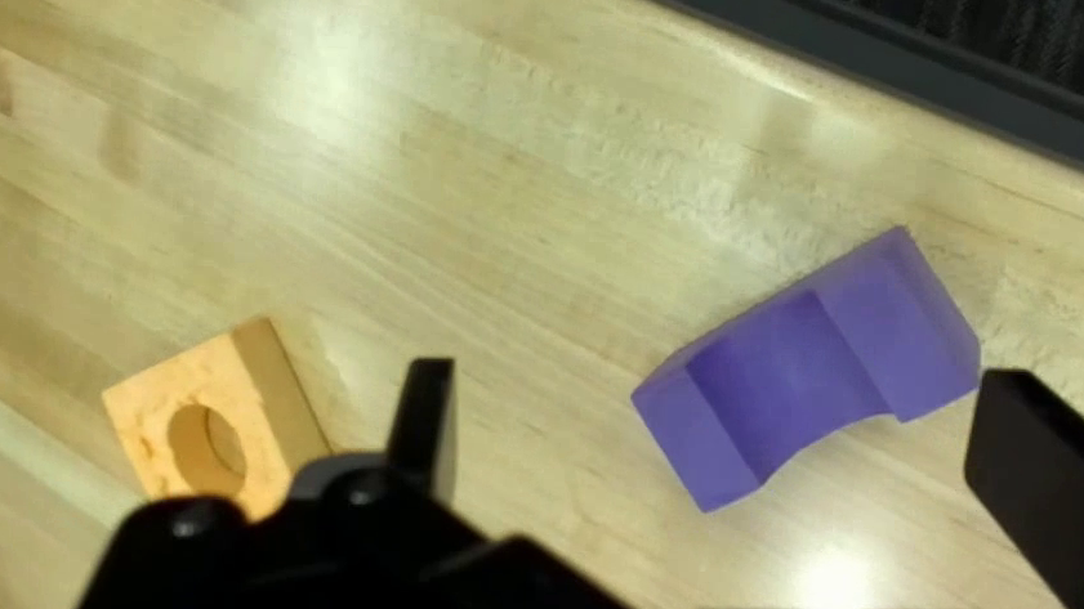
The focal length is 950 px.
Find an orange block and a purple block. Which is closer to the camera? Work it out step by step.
Orange block: pixel (214, 420), depth ≈ 37.2 cm
Purple block: pixel (850, 349), depth ≈ 23.6 cm
Comparison: 23.6 < 37.2
Closer to the camera: purple block
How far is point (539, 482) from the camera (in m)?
0.31
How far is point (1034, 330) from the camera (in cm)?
23.8
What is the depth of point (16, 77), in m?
0.37
